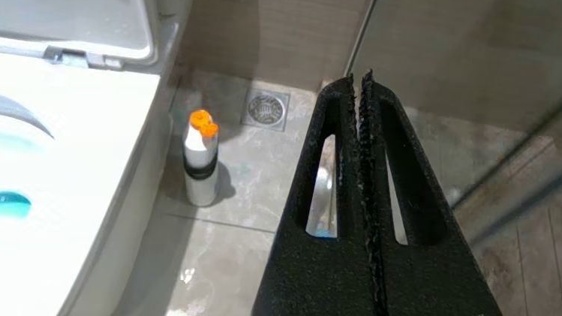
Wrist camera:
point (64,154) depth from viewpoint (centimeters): 57.0
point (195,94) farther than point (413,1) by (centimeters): 27.1
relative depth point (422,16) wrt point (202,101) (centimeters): -23.6
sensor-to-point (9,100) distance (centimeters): 59.3
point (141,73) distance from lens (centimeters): 62.4
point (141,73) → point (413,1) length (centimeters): 51.3
